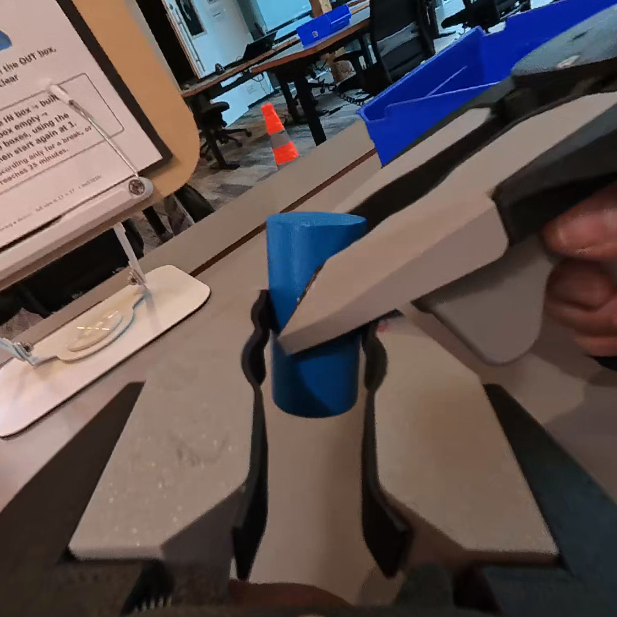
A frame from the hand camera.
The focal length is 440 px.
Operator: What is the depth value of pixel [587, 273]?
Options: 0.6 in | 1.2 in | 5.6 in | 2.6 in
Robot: 5.6 in
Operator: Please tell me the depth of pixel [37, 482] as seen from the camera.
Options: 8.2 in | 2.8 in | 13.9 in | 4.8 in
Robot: 2.8 in
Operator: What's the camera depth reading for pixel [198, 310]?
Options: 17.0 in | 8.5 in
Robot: 17.0 in
